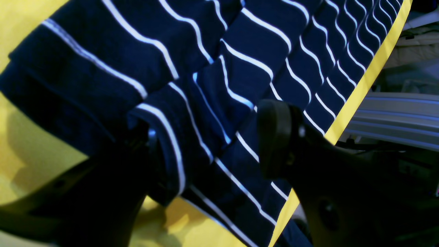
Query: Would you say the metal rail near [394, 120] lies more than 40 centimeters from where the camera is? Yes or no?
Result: no
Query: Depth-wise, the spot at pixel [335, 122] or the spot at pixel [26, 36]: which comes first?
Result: the spot at pixel [26, 36]
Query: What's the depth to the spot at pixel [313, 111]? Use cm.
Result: 19.2 centimeters
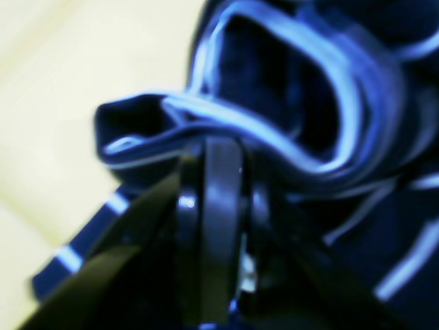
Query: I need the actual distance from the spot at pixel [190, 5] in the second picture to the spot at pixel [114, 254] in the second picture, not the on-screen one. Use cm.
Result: 17.2 centimeters
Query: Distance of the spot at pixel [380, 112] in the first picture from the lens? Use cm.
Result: 29.2 centimeters
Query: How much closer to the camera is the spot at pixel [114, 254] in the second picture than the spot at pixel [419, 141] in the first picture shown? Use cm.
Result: 19.1 centimeters
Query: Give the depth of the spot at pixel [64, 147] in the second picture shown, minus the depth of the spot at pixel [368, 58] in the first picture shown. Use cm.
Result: -3.7 centimeters
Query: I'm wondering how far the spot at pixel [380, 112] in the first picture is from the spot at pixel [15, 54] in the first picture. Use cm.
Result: 40.1 centimeters
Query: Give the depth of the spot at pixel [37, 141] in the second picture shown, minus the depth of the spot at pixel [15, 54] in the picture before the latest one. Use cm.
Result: 10.8 centimeters
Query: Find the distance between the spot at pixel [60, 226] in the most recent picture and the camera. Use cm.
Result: 17.3 centimeters
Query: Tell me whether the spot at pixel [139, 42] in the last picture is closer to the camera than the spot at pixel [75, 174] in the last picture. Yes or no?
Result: no
